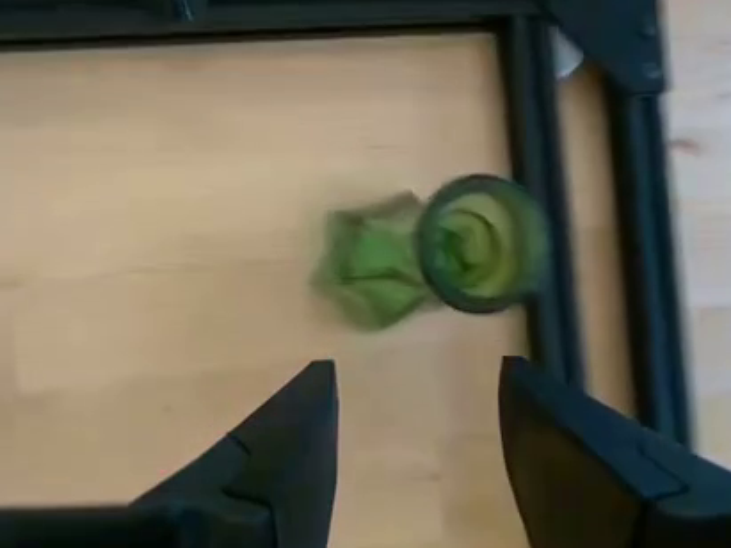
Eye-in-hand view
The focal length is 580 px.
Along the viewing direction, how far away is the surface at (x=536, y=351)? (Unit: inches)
Roughly 11.9 inches

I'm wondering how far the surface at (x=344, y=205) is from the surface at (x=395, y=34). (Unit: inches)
Roughly 3.6 inches

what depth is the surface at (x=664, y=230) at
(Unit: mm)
Roughly 311 millimeters

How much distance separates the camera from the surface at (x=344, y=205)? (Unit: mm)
Roughly 291 millimeters

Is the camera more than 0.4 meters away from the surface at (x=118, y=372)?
No

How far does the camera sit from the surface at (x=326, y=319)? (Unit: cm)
Roughly 28.8 centimeters

